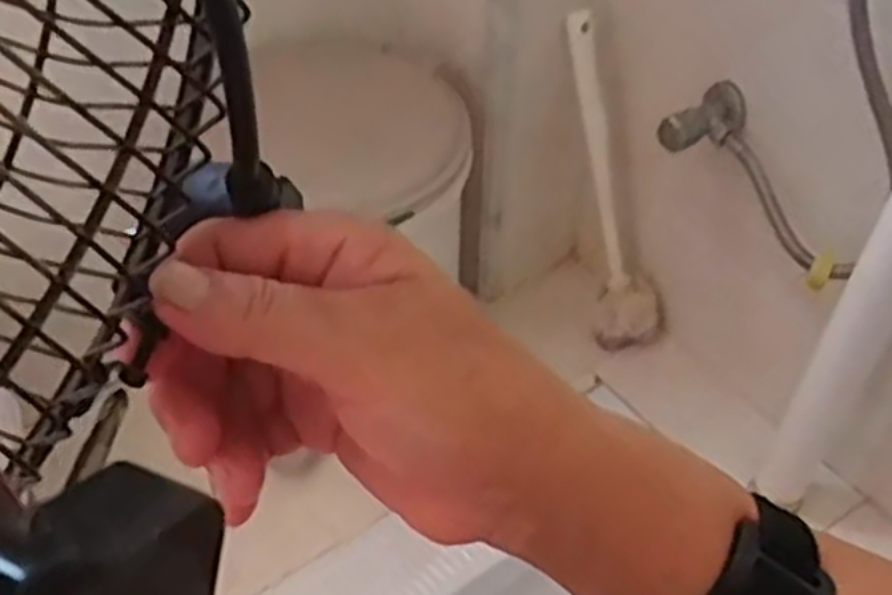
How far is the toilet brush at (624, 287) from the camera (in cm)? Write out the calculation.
Edge pixels: (590, 10), (622, 349)
Physical size across the view ≈ 36.6 cm
Size in pixels = √((622 - 590)² + (349 - 10)²) = 341 px
Focal length ≈ 950 px
Distance = focal length · physical size / size in pixels = 950 · 36.6 / 341 = 102.0 cm
